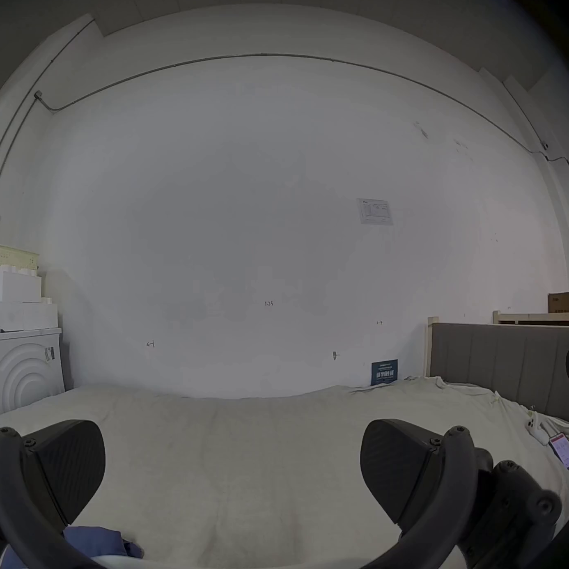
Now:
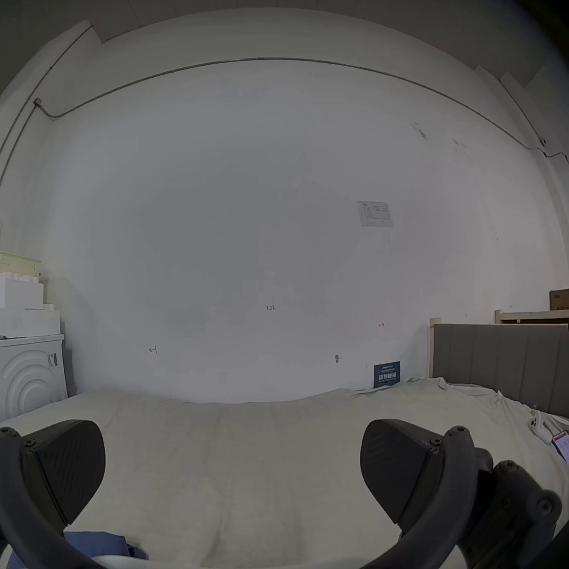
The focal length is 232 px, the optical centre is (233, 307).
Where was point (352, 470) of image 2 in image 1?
[351, 469]
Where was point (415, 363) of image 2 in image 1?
[412, 361]
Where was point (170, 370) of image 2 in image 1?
[168, 365]
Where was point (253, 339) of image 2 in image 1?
[251, 335]
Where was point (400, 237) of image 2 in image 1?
[400, 236]
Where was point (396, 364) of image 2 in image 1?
[394, 362]
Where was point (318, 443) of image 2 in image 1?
[315, 439]
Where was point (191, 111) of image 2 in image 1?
[192, 105]
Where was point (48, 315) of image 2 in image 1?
[45, 309]
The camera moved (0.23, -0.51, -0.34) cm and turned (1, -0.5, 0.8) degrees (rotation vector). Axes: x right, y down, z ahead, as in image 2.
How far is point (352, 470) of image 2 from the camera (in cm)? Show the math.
Same point in image 1: (351, 469)
Lens distortion: too large to triangulate
Estimated depth ≈ 43.9 cm
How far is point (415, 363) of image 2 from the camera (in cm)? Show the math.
Same point in image 1: (412, 361)
Lens distortion: too large to triangulate
Estimated depth ≈ 104.3 cm
